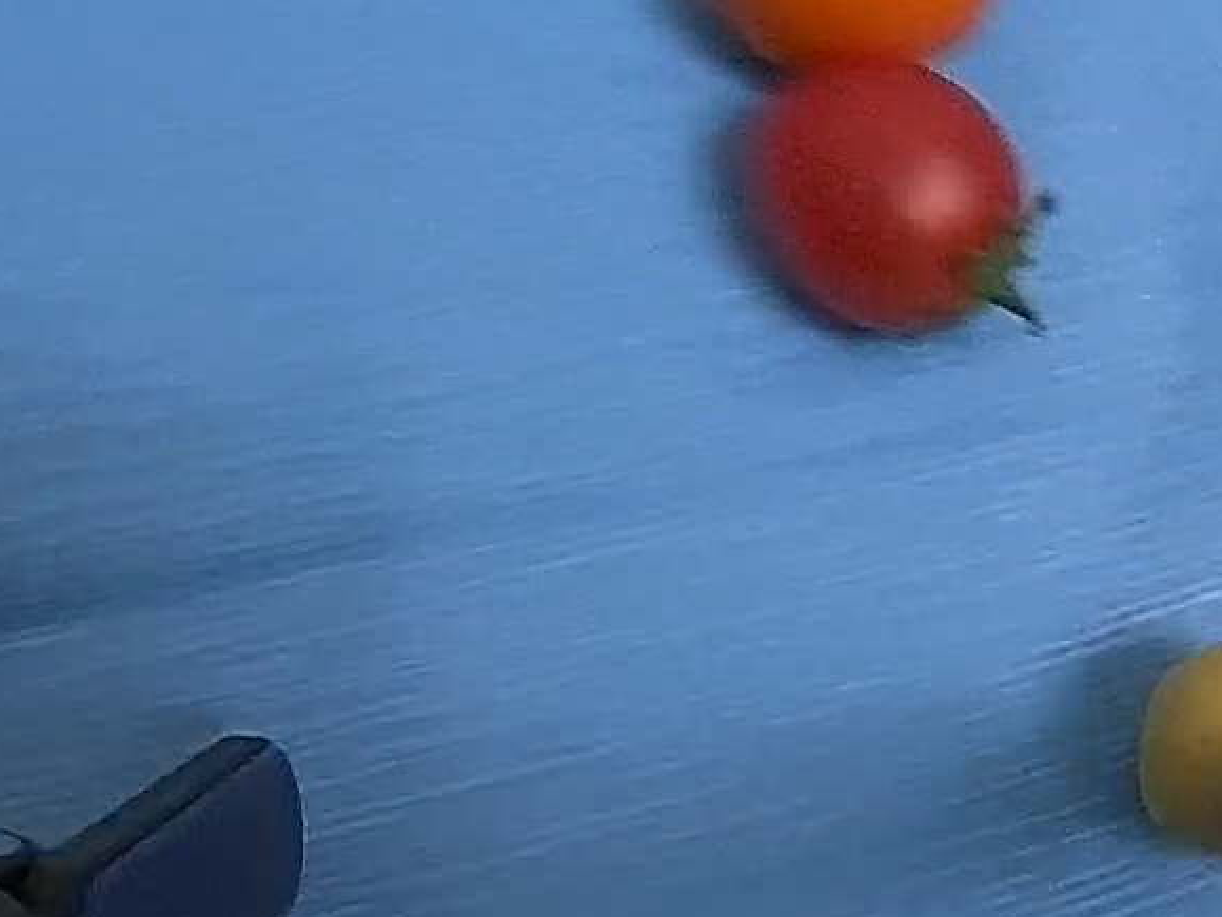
[request] Right or left? Which way must the red tomato @ (894, 213) be moved for it to appear horizontally centred in the photo?
[reply] left
[request] Does the red tomato @ (894, 213) measure narrower than 5cm?
[reply] Yes
